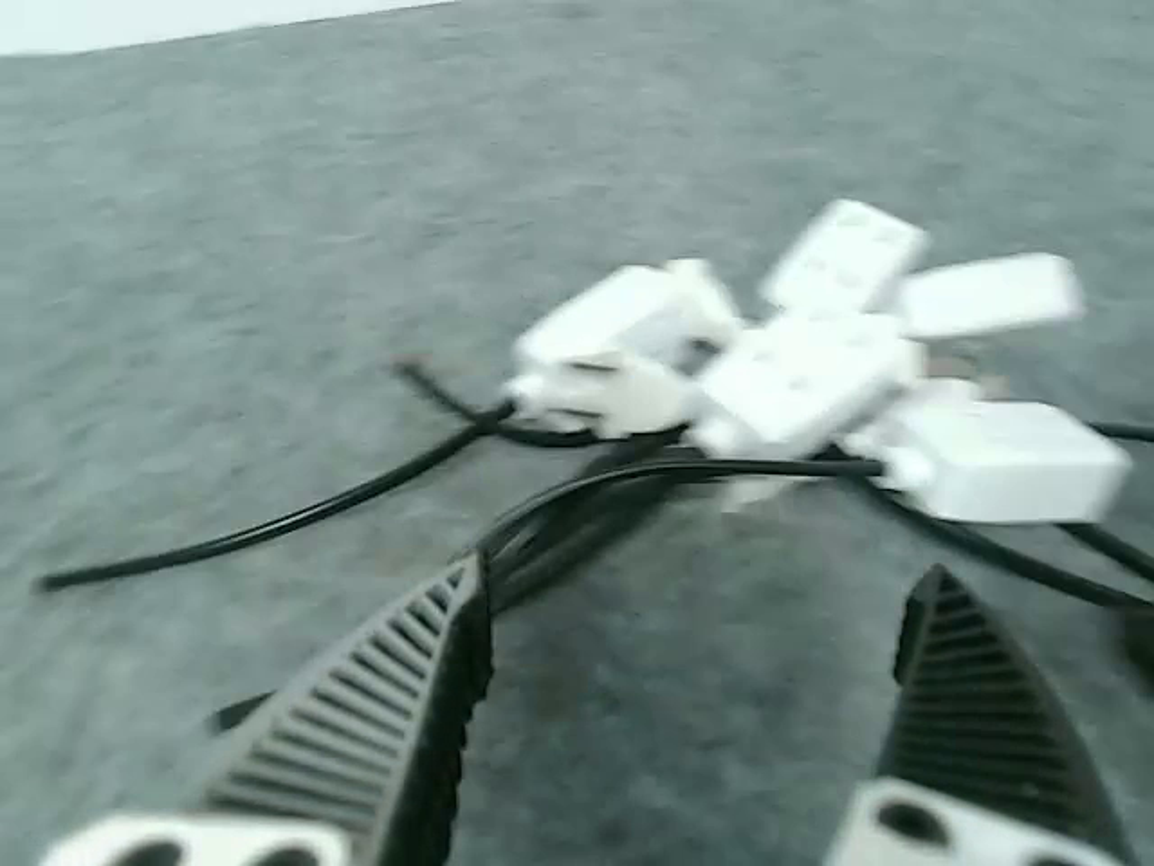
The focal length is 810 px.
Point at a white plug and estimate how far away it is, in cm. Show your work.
Pixel: (851, 253)
Edges: (801, 235), (890, 297)
Size in pixels = √((890 − 801)² + (297 − 235)²) = 108 px
True size ≈ 2.9 cm
Distance = focal length × true size / size in pixels = 810 × 2.9 / 108 = 21.8 cm
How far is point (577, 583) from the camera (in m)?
0.18
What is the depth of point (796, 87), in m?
0.28
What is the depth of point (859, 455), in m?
0.19
